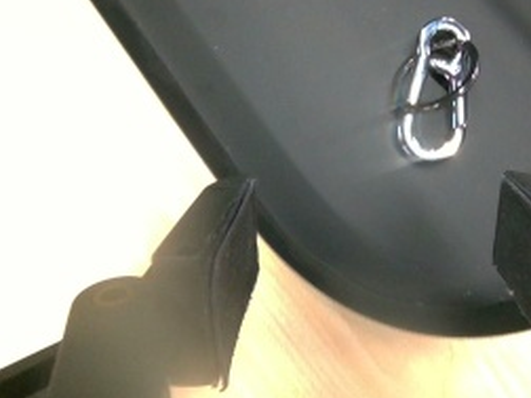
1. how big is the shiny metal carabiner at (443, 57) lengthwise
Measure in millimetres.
51
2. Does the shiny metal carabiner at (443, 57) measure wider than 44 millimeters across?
no
